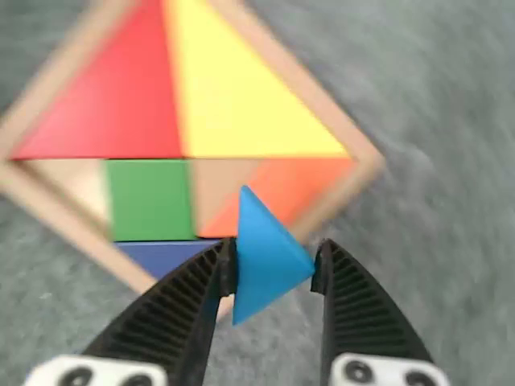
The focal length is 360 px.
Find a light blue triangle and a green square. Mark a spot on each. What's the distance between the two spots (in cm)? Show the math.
Light blue triangle: at (269, 260), depth ≈ 12.3 cm
Green square: at (150, 199), depth ≈ 15.9 cm
Offset across the image ≈ 5.6 cm
Depth offset = 15.9 − 12.3 = 3.6 cm
Straight-line distance = √(offset across the image² + depth offset²) = √(5.6² + 3.6²) = 6.7 cm
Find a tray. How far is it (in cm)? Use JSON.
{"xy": [366, 165], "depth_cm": 16.5}
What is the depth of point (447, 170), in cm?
17.3
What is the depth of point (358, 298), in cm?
9.8
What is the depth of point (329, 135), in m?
0.157
